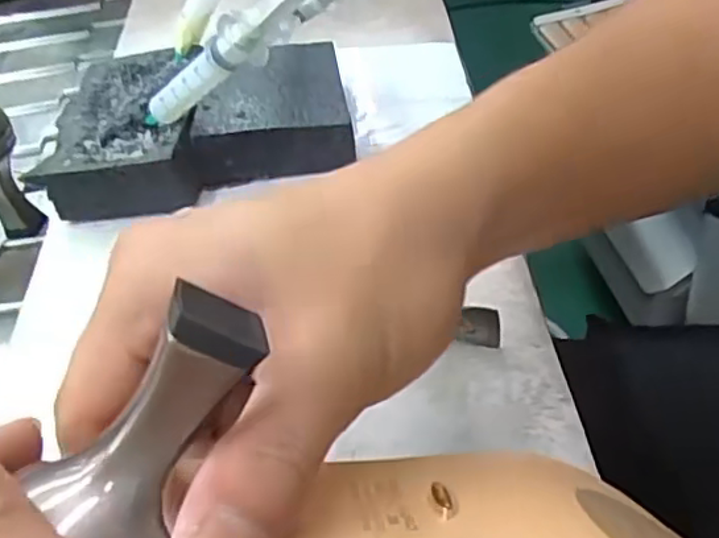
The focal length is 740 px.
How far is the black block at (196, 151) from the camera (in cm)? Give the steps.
Edge pixels: (24, 178), (352, 128)
Physical span ≈ 19.6 cm
Span in pixels = √((352 − 24)² + (178 − 128)²) = 332 px
Distance = focal length × physical span / span in pixels = 740 × 19.6 / 332 = 43.7 cm
